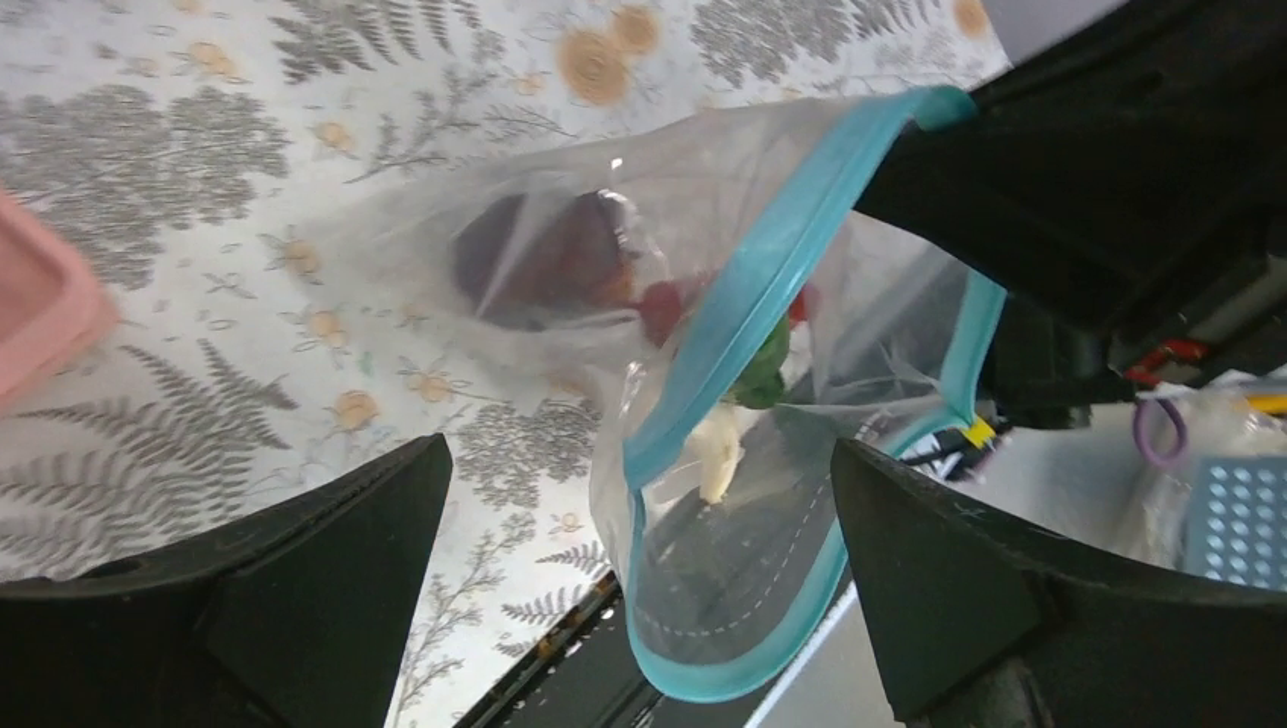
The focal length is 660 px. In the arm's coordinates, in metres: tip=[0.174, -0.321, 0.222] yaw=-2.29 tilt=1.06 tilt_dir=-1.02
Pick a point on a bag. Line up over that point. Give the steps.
Bag: at (694, 357)
Going straight down, the gripper lands at: (637, 452)
Offset right in the picture ≈ -0.002 m
Offset up in the picture ≈ 0.019 m
Picture right, in the arm's axes = (cos(yaw), sin(yaw)) = (cos(-2.29), sin(-2.29)) = (-0.659, -0.752)
Picture up, in the arm's axes = (-sin(yaw), cos(yaw)) = (0.752, -0.659)
Move = offset right × picture right + offset up × picture up = -0.002 × (-0.659, -0.752) + 0.019 × (0.752, -0.659) = (0.016, -0.011) m
New position = tip + move = (0.174, -0.321) + (0.016, -0.011) = (0.190, -0.332) m
Distance to move = √(0.016² + (-0.011)²) = 0.019 m
Lined up to begin with (within 0.02 m)? 0.019 < 0.02, so yes
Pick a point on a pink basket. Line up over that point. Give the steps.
Pink basket: at (55, 307)
Going straight down, the gripper lands at: (637, 452)
Offset right in the picture ≈ -0.140 m
Offset up in the picture ≈ 0.045 m
Picture right, in the arm's axes = (cos(yaw), sin(yaw)) = (cos(-2.29), sin(-2.29)) = (-0.659, -0.752)
Picture up, in the arm's axes = (-sin(yaw), cos(yaw)) = (0.752, -0.659)
Move = offset right × picture right + offset up × picture up = -0.140 × (-0.659, -0.752) + 0.045 × (0.752, -0.659) = (0.126, 0.076) m
New position = tip + move = (0.174, -0.321) + (0.126, 0.076) = (0.300, -0.245) m
Distance to move = √(0.126² + 0.076²) = 0.147 m
Lined up to begin with (within 0.02 m)? 0.147 ≥ 0.02, so no
